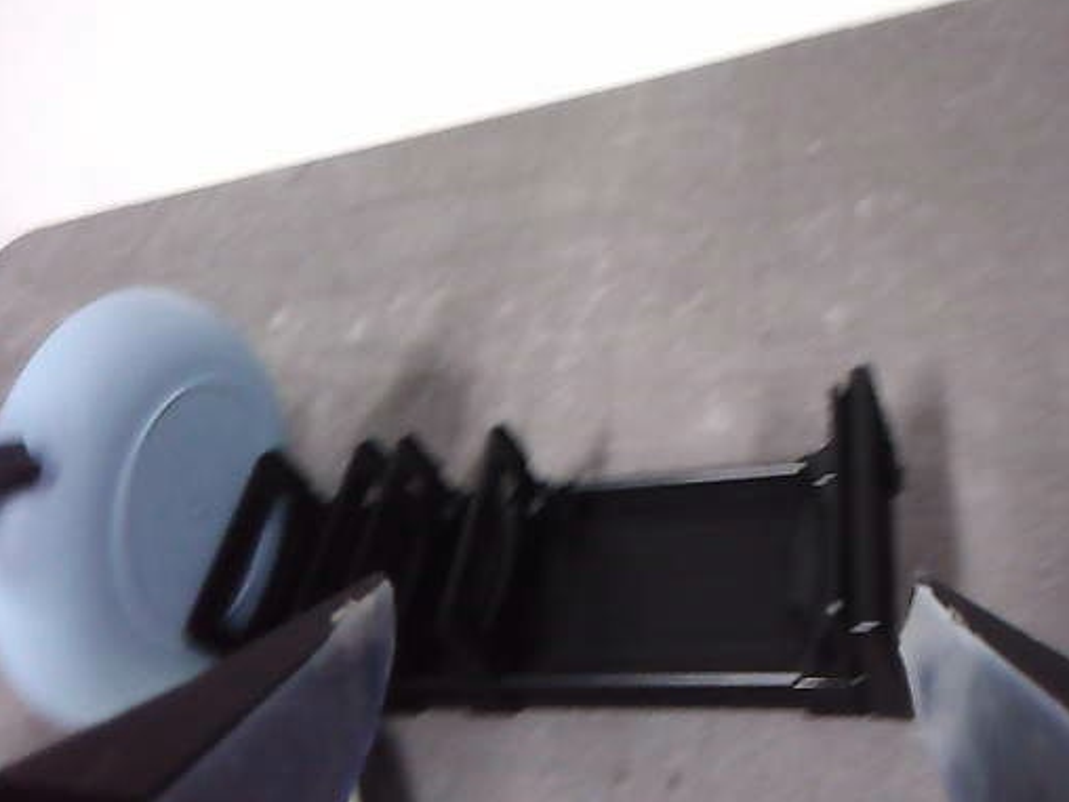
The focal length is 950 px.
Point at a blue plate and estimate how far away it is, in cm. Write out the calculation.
Position in the image: (146, 409)
Opposite edges: (44, 715), (184, 298)
Span in the image = sqrt((184 - 44)^2 + (715 - 298)^2) = 440 px
Actual span ≈ 18.1 cm
Distance = focal length * actual span / span in the image = 950 * 18.1 / 440 = 39.1 cm
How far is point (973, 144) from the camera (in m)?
0.550
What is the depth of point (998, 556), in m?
0.396
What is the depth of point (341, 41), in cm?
72.7
